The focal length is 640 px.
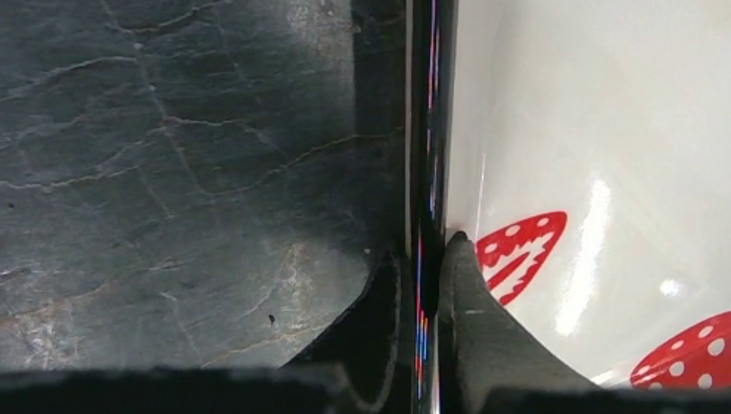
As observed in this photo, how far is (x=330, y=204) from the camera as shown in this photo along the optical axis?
136 mm

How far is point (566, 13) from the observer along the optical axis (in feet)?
0.422

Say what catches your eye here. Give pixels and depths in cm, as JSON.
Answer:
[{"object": "grey table", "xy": [98, 115], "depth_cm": 10.8}, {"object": "tray wall", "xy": [429, 262], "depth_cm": 13.0}]

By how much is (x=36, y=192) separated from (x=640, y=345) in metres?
0.199

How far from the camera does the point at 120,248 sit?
12.4 cm

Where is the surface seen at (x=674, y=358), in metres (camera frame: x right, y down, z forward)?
(0.122, 0.060, 0.243)

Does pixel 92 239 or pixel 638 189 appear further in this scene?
pixel 638 189

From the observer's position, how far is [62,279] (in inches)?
4.88

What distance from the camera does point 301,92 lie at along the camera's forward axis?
0.387 ft

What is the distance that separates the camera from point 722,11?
145mm

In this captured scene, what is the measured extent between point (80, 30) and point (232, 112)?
27 mm

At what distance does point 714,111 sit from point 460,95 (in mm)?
84

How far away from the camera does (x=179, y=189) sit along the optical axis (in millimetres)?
121

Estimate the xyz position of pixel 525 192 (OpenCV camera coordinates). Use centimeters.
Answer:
(4.0, -0.4, 15.5)

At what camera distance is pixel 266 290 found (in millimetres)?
144

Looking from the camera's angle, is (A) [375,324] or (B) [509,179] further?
(B) [509,179]

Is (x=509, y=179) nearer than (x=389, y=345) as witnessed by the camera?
No
